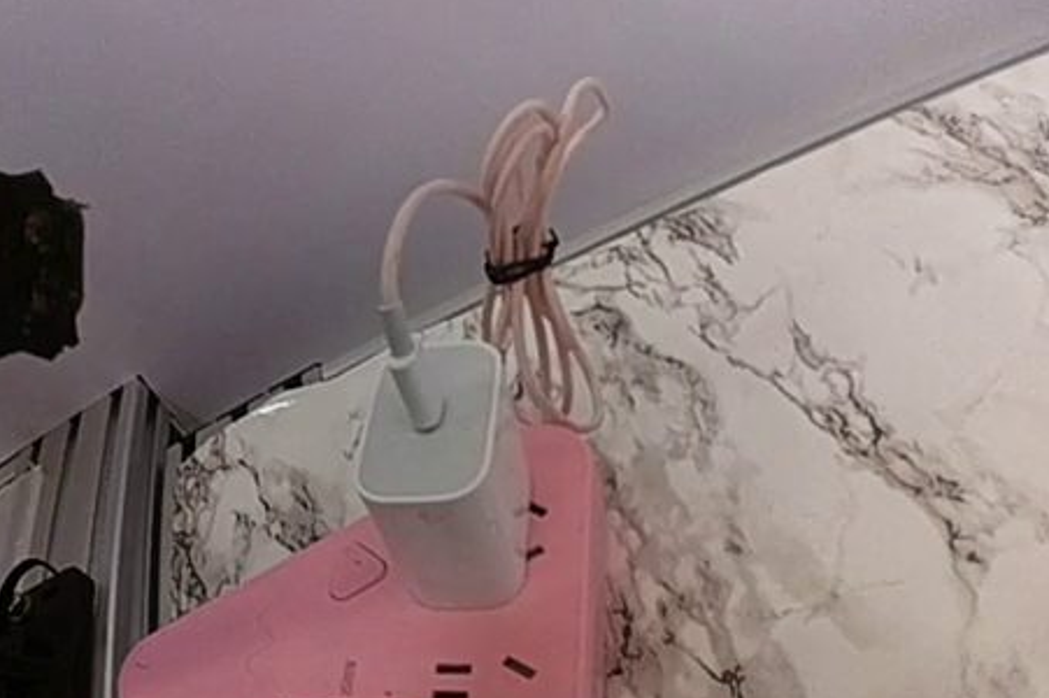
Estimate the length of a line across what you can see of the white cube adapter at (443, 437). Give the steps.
Real size ≈ 5.7 cm
Endpoints: (443, 345), (443, 608)
Size in pixels = 608 - 345 = 263 px
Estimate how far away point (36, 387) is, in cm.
37.0
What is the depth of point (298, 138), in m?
0.334
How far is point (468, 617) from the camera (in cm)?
17.4
